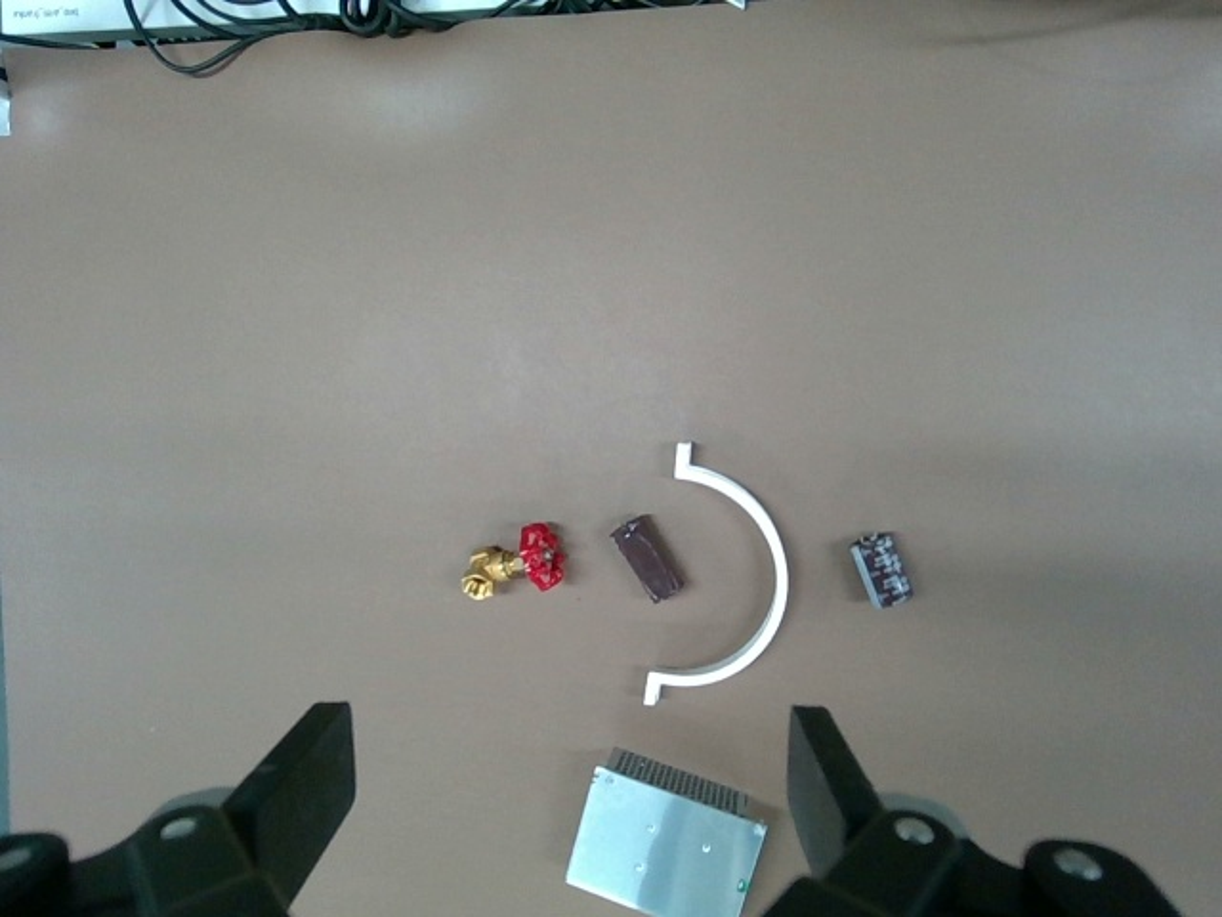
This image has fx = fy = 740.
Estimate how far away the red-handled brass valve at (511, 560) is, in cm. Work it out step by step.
Physical size ≈ 7.0 cm
Edge pixels: (471, 566), (561, 553)
Apparent size = √((561 − 471)² + (566 − 553)²) = 91 px
Distance from the camera = focal length × physical size ÷ apparent size = 740 × 7.0 ÷ 91 = 56.9 cm
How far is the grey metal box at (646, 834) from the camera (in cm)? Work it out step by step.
Physical size ≈ 13.0 cm
Edge pixels: (582, 813), (752, 870)
Apparent size = √((752 − 582)² + (870 − 813)²) = 179 px
Distance from the camera = focal length × physical size ÷ apparent size = 740 × 13.0 ÷ 179 = 53.7 cm
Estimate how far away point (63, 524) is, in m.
0.664
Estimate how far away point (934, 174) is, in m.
0.510
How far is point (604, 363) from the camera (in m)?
0.562
